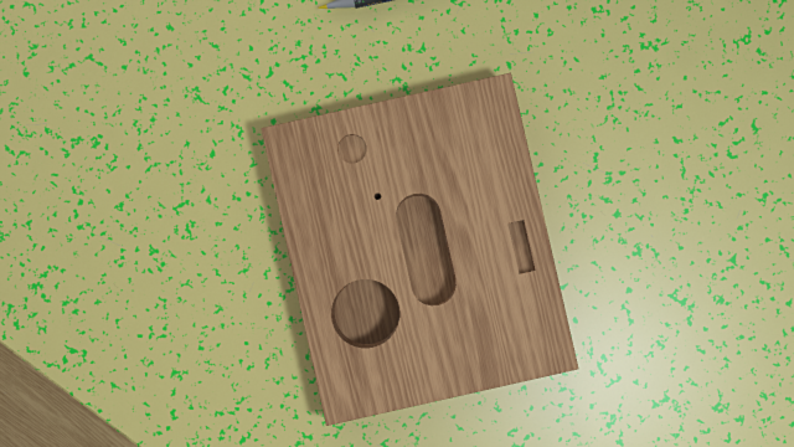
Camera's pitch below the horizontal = 88 degrees
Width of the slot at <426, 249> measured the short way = 3 cm
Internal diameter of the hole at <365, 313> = 5 cm
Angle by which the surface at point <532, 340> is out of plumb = 90 degrees
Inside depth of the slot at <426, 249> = 3 cm
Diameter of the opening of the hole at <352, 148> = 2 cm
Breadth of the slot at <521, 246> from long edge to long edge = 1 cm
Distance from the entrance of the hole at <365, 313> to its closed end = 4 cm
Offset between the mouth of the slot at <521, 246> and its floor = 1 cm
